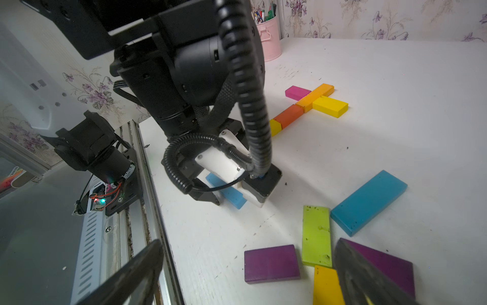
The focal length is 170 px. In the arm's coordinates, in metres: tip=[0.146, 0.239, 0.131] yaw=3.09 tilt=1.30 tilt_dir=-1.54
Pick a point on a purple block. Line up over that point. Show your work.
Purple block: pixel (271, 262)
Spot straight below the gripper: (280, 296)
Gap right in the picture ≈ -0.003 m
Gap up in the picture ≈ 0.025 m
Picture right, in the arm's axes = (cos(yaw), sin(yaw)) = (cos(3.09), sin(3.09)) = (-0.999, 0.052)
Picture up, in the arm's axes = (-sin(yaw), cos(yaw)) = (-0.052, -0.999)
Move = gap right × picture right + gap up × picture up = -0.003 × (-0.999, 0.052) + 0.025 × (-0.052, -0.999) = (0.002, -0.025) m
Goal = tip + move = (0.146, 0.239) + (0.002, -0.025) = (0.148, 0.214) m
Length of the move = √(0.002² + (-0.025)²) = 0.025 m
Lined up already (within 0.02 m)? 0.025 ≥ 0.02, so no
